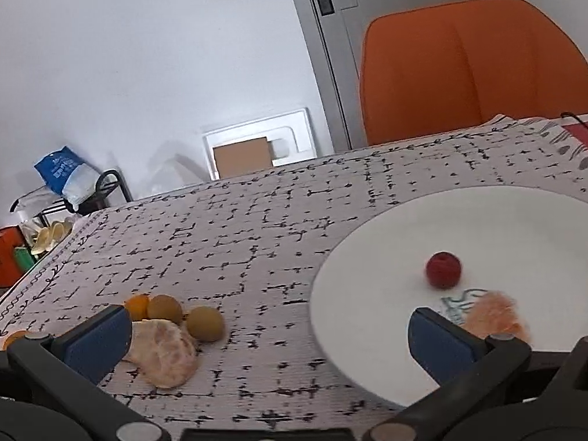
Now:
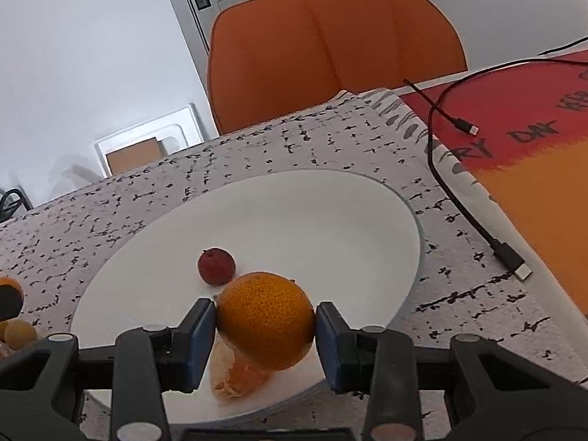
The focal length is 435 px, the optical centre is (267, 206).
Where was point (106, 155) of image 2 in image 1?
[213, 149]
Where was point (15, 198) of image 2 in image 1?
[112, 179]
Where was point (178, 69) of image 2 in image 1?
[295, 72]
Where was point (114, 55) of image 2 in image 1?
[231, 51]
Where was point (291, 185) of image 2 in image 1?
[508, 200]
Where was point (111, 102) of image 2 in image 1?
[223, 96]
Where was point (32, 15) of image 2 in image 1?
[149, 0]
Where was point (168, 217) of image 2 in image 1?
[387, 216]
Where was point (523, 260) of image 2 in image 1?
out of view
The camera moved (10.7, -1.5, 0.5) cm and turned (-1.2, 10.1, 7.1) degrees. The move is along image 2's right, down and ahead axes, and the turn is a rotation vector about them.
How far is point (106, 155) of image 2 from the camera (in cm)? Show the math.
Match in image 1: (213, 149)
Lens distortion: too large to triangulate
Estimated depth ≈ 177.9 cm
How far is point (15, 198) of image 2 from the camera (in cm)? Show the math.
Match in image 1: (112, 179)
Lens distortion: too large to triangulate
Estimated depth ≈ 181.5 cm
